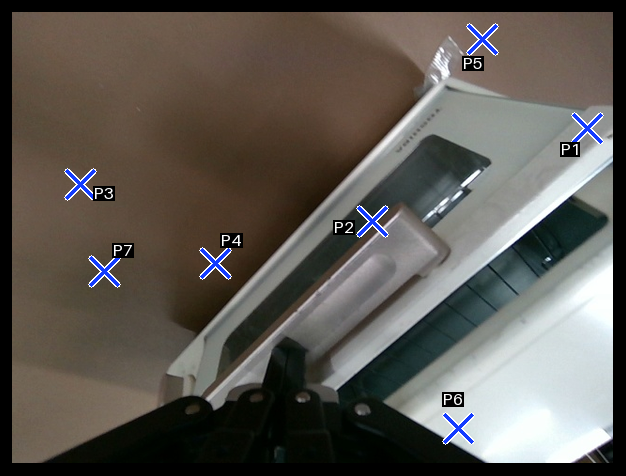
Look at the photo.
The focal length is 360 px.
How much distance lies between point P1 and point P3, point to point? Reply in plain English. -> My estimate is 30.6cm.
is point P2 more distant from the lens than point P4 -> nope
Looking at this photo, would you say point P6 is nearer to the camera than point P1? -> nope
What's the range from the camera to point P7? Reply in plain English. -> I'd estimate 31.0cm.
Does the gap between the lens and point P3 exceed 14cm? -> yep
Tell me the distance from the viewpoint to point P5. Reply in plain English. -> I'd say 28.7cm.
